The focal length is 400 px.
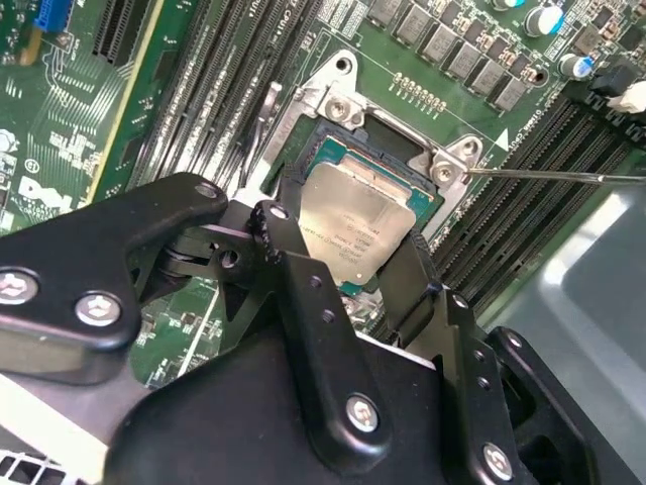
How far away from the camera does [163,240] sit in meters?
0.089

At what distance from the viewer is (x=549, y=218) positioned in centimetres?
16.6

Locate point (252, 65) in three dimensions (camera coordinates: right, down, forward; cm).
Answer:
(-2.3, -5.9, 13.5)

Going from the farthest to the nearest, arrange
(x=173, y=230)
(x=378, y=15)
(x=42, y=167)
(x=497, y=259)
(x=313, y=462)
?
(x=497, y=259)
(x=42, y=167)
(x=378, y=15)
(x=173, y=230)
(x=313, y=462)

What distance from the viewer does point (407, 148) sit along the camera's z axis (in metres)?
0.149

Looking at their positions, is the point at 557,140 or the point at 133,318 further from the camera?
the point at 557,140

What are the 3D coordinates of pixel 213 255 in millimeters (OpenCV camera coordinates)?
(-28, 4, 104)

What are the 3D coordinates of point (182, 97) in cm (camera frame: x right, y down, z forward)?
(-4.8, -4.9, 13.8)

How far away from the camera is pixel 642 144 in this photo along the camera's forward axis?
0.143 m

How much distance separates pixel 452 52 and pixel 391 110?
27 mm

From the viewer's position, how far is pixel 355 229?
14.9 centimetres

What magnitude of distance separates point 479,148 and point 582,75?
0.039 meters

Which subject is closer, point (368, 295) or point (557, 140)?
point (557, 140)

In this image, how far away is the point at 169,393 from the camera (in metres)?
0.060

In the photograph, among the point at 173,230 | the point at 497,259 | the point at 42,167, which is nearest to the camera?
the point at 173,230

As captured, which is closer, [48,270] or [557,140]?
[48,270]

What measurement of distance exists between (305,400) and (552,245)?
0.490ft

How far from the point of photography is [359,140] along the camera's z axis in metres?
0.146

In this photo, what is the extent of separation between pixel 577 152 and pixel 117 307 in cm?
16.4

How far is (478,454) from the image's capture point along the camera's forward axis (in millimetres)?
67

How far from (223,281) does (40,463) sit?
0.206 metres

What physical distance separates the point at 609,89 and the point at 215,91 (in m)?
0.130

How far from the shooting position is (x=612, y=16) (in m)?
0.133
